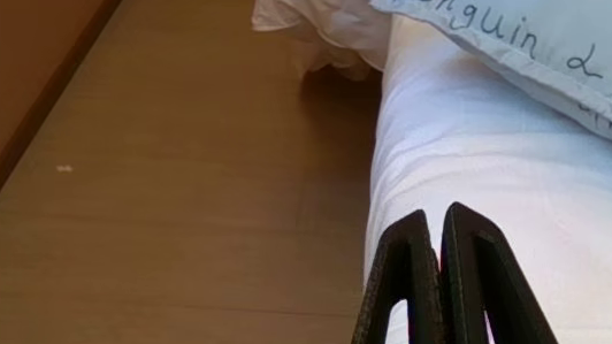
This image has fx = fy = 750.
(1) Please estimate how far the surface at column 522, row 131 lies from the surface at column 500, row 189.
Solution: approximately 0.07 m
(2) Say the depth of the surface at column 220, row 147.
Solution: approximately 1.57 m
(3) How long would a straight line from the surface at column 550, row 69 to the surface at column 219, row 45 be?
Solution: approximately 1.44 m
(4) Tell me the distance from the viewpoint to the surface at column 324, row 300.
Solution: approximately 1.23 m
